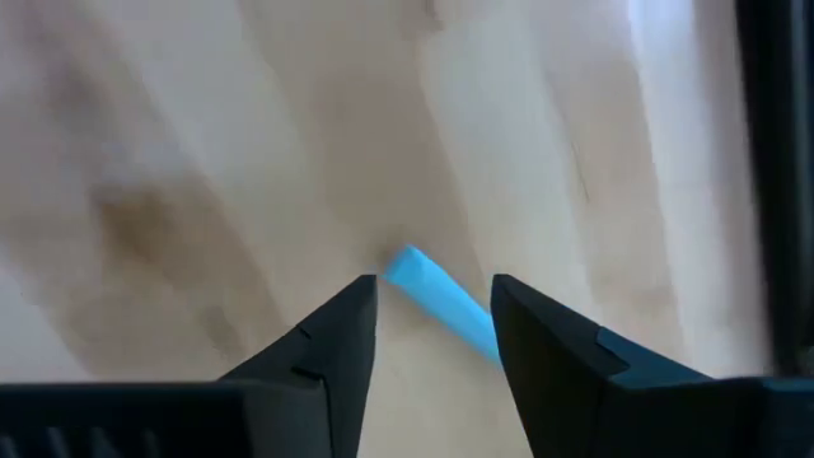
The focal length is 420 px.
How far is the pale blue handle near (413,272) from where the fingertips are?

Approx. 1.7 inches

